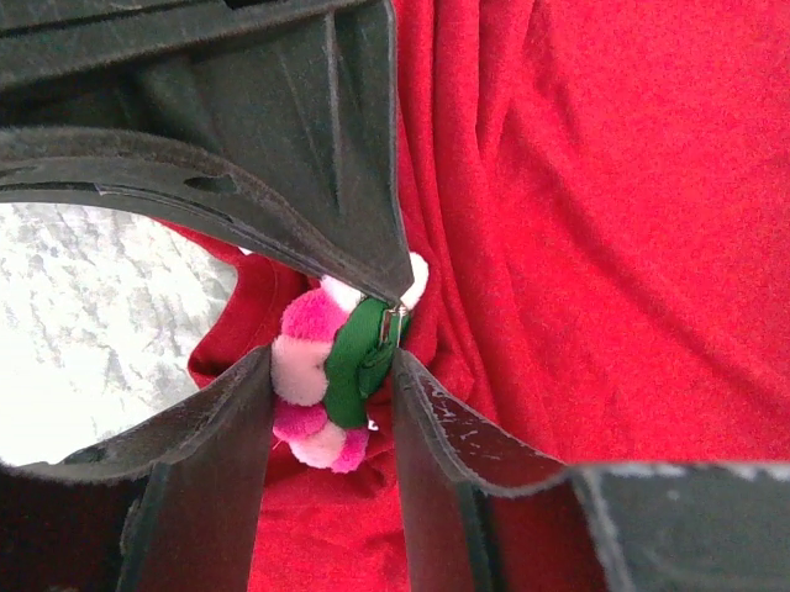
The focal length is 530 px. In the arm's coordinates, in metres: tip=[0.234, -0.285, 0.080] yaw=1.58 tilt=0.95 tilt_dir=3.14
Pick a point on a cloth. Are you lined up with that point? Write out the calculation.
Cloth: pixel (638, 138)
Where the gripper would land, going straight down: (333, 361)
Gap right in the image ≈ 0.126 m
Gap up in the image ≈ 0.092 m
Image right, in the arm's axes = (cos(yaw), sin(yaw)) = (cos(1.58), sin(1.58)) = (-0.009, 1.000)
Image up, in the arm's axes = (-sin(yaw), cos(yaw)) = (-1.000, -0.009)
Move = gap right · image right + gap up · image up = 0.126 · (-0.009, 1.000) + 0.092 · (-1.000, -0.009) = (-0.093, 0.125) m
Target = tip + move = (0.234, -0.285) + (-0.093, 0.125) = (0.141, -0.160) m
Length of the move = √((-0.093)² + 0.125²) = 0.156 m
Lined up (within 0.02 m)? 0.156 ≥ 0.02, so no
